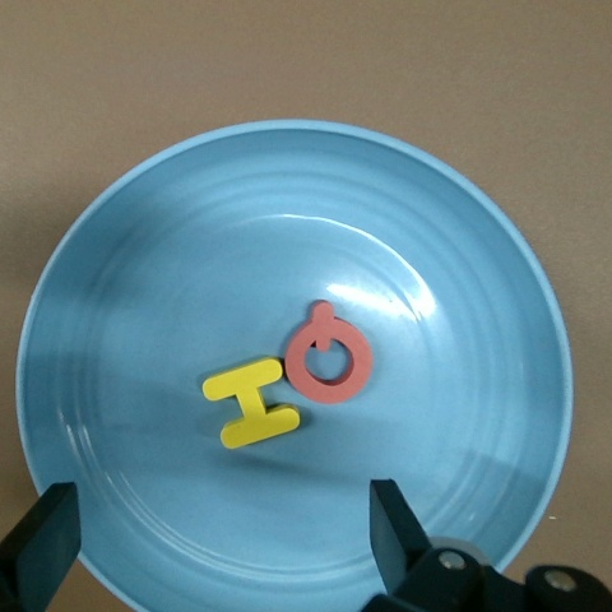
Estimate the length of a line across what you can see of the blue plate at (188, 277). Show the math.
True size ≈ 19.4 cm
Opposite edges: (18, 365), (570, 365)
Size in pixels = 570 - 18 = 552 px
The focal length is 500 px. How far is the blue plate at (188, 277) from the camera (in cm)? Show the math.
Distance from the camera = focal length · true size / size in pixels = 500 · 19.4 / 552 = 17.6 cm
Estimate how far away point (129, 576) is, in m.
0.19
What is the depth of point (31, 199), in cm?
19.6
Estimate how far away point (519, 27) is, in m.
0.18
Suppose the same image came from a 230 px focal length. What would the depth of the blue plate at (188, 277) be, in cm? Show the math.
Distance from the camera = focal length · true size / size in pixels = 230 · 19.4 / 552 = 8.1 cm
